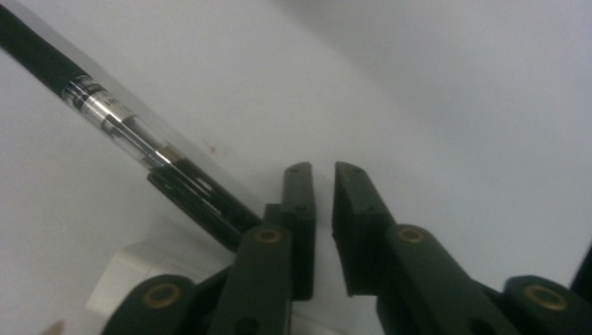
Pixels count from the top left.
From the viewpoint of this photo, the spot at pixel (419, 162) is 5.0in away.
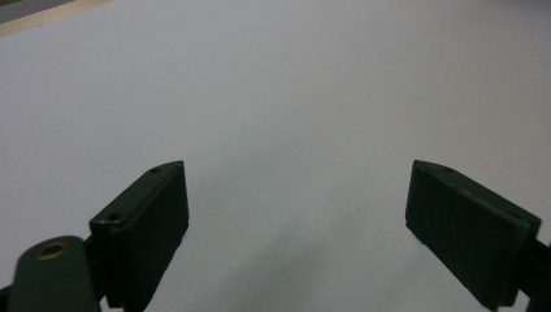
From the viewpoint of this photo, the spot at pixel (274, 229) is 5.9in away.
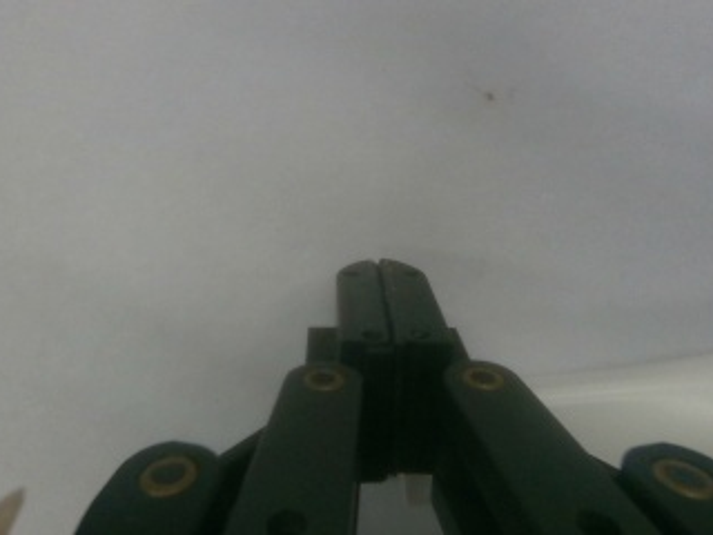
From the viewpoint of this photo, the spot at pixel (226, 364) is 4.7in away.
